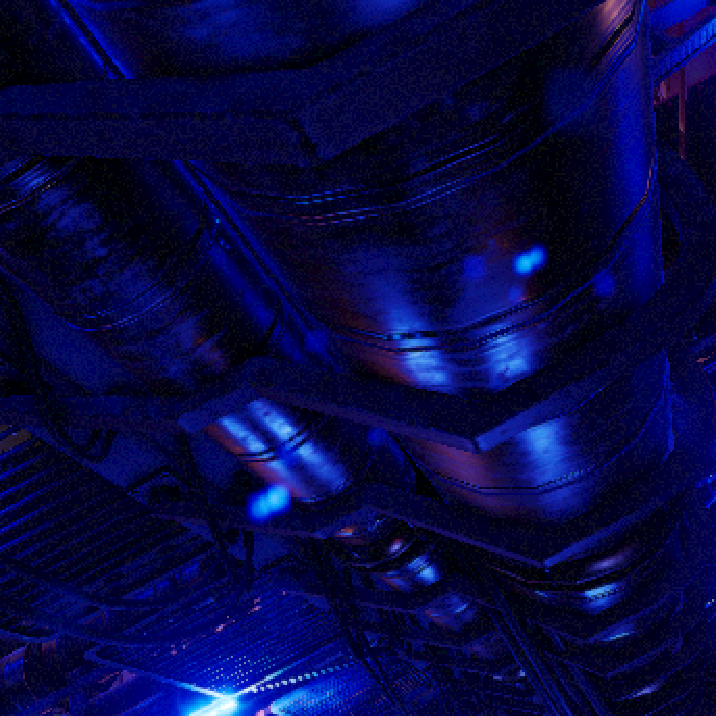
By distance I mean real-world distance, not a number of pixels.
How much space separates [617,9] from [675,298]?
1.16 meters

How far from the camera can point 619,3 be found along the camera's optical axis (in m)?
1.84

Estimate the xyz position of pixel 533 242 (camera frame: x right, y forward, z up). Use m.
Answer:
(0.59, 2.15, 0.38)

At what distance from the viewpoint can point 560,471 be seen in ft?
11.1

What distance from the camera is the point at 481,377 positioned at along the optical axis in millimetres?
2662

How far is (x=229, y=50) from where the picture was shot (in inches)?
65.1

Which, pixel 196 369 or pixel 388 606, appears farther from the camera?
pixel 388 606

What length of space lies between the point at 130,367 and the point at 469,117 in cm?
218

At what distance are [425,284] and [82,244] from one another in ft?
4.49

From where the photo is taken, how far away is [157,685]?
16291mm

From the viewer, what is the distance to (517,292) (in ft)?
7.57

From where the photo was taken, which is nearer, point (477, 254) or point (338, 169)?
point (338, 169)

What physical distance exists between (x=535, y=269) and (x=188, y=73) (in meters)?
1.22

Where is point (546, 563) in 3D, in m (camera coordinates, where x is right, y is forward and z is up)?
(1.09, 3.72, -1.18)

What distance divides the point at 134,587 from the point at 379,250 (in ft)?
18.7

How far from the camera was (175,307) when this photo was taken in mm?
3026

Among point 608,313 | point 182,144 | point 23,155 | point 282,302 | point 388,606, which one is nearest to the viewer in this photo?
point 182,144

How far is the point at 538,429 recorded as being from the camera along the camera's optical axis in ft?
9.93

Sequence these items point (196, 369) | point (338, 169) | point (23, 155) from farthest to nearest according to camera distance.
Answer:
point (196, 369) → point (23, 155) → point (338, 169)

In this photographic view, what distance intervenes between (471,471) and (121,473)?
2.80m

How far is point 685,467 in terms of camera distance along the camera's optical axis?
364 centimetres

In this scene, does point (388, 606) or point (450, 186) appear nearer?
point (450, 186)

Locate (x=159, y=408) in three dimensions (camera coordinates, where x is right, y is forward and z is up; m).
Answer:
(-0.96, 3.38, -0.25)
